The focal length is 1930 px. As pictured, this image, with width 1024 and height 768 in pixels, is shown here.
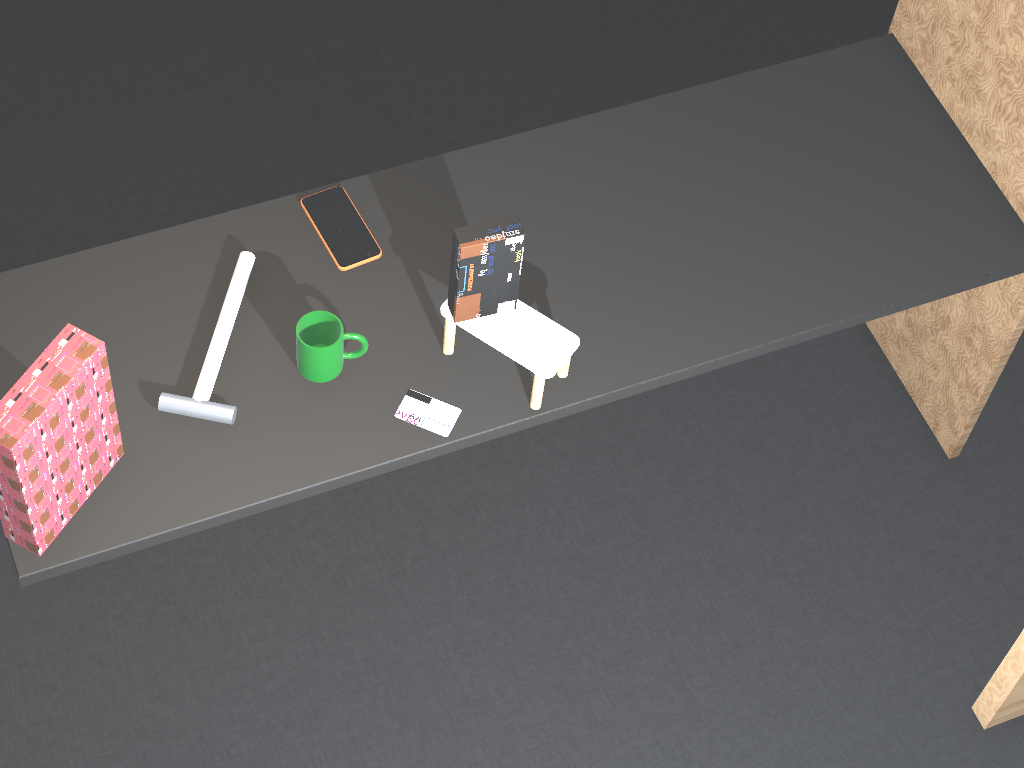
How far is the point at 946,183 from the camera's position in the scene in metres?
3.173

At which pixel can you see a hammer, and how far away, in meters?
[214,356], 2.845 meters

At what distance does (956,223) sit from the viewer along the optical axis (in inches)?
123.12

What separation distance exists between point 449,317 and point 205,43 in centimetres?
146.8

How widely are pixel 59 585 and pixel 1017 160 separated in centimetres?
175.7

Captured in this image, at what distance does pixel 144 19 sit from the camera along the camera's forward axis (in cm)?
406.6

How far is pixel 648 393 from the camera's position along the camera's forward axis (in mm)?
3637

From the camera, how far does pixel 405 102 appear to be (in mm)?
3993

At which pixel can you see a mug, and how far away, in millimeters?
(323, 346), 2896 millimeters

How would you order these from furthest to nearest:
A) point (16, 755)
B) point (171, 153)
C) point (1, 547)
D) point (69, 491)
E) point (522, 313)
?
point (171, 153), point (1, 547), point (16, 755), point (522, 313), point (69, 491)

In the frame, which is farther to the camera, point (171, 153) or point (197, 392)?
point (171, 153)

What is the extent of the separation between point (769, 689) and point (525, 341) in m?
0.882

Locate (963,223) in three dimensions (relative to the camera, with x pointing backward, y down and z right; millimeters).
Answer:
(-3128, -260, 732)

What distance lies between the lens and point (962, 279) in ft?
10.053

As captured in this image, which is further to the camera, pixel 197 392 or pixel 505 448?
pixel 505 448

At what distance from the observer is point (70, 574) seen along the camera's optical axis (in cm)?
333.8

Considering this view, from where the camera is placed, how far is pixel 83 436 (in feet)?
8.582

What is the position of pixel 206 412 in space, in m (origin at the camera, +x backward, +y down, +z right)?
(-2.794, 0.041, -0.442)

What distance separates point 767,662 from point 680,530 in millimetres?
291
